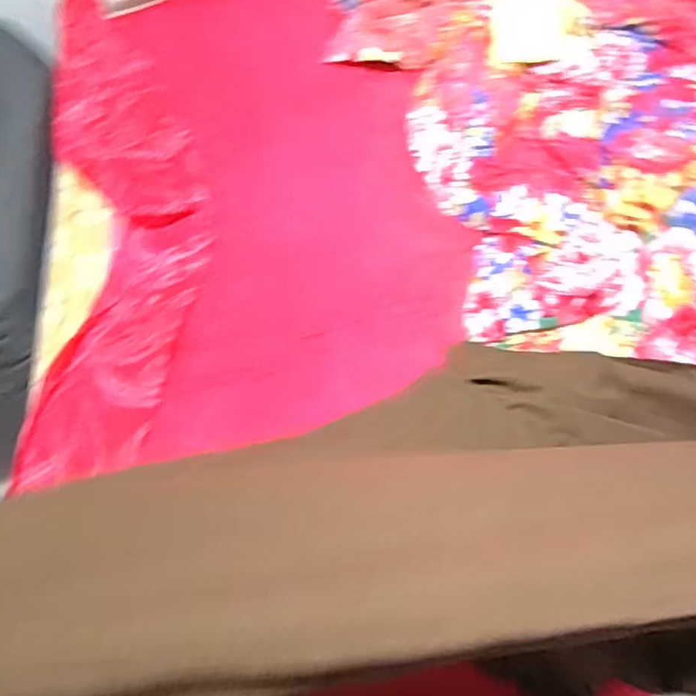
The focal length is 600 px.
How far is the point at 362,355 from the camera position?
102.4cm

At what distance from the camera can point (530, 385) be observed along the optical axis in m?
0.789

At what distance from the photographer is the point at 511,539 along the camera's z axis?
288mm

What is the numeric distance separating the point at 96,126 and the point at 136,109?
96 millimetres

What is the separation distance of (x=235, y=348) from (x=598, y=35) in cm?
99.3

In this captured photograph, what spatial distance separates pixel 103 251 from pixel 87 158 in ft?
0.693

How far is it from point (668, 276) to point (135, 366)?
899 mm

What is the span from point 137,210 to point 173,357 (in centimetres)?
32.8

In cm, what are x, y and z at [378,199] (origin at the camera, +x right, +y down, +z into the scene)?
(6.6, -30.0, 118.2)

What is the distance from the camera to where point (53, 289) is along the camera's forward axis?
45.88 inches

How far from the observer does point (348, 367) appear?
3.348ft

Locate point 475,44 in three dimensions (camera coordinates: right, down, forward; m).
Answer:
(0.285, -0.675, 1.257)

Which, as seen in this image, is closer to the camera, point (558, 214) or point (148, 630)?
point (148, 630)

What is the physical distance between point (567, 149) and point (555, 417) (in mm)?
606

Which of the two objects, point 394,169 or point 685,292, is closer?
point 685,292

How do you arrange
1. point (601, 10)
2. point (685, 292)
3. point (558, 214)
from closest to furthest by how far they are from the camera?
point (685, 292) < point (558, 214) < point (601, 10)

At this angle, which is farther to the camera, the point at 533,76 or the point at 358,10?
the point at 358,10

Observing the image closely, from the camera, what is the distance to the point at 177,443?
0.990 meters

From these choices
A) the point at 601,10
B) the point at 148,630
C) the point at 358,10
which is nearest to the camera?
the point at 148,630

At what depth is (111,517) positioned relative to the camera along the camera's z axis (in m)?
0.564

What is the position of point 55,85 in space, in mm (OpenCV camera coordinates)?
(-665, -610, 1427)

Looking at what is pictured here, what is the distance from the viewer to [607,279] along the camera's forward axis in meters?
0.978

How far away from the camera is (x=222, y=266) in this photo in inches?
44.69
